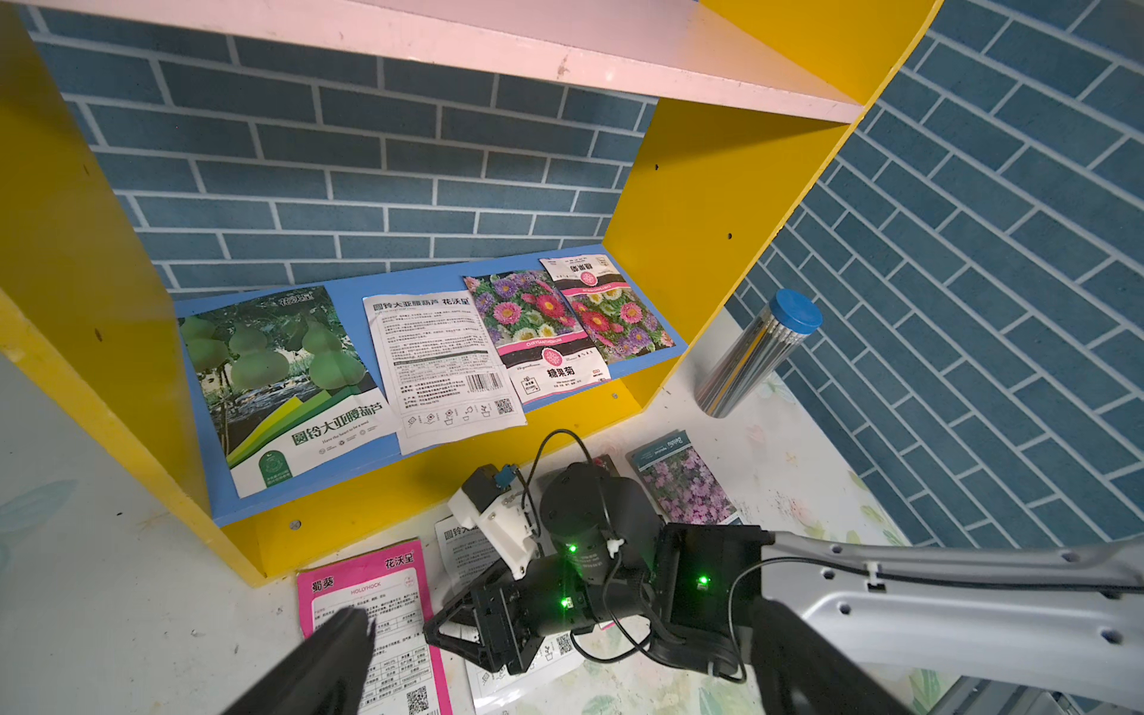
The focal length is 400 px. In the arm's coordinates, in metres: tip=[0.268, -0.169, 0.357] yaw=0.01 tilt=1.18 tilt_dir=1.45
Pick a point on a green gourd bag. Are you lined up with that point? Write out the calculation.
Green gourd bag: pixel (276, 372)
Spot straight below the gripper: (459, 689)
Offset right in the image ~ -0.174 m
Offset up in the image ~ 0.191 m
Image right, in the arm's axes = (cos(yaw), sin(yaw)) = (cos(0.01), sin(0.01)) = (1.000, 0.010)
Image up, in the arm's axes = (-sin(yaw), cos(yaw)) = (-0.010, 1.000)
Move = offset right * image right + offset up * image up = -0.174 * (1.000, 0.010) + 0.191 * (-0.010, 1.000) = (-0.176, 0.189) m
New position = tip + move = (0.268, -0.169) + (-0.176, 0.189) = (0.092, 0.020) m
Distance to move = sqrt((-0.176)**2 + 0.189**2) = 0.258 m
Lined up (within 0.02 m)? 0.258 >= 0.02, so no
